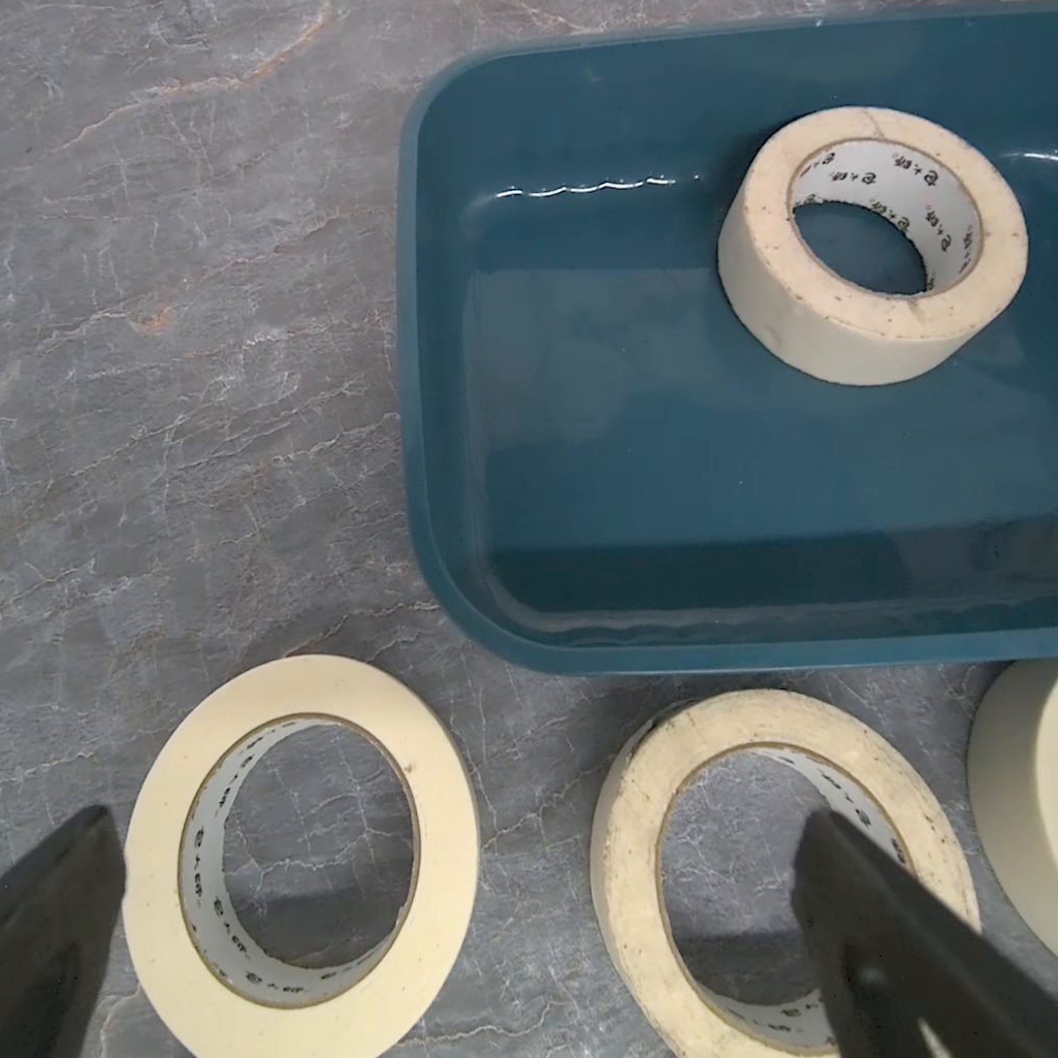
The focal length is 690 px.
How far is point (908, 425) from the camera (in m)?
0.297
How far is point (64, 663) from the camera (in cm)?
28.5
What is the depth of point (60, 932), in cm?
8.9
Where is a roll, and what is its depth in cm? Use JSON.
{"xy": [862, 156], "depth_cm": 31.4}
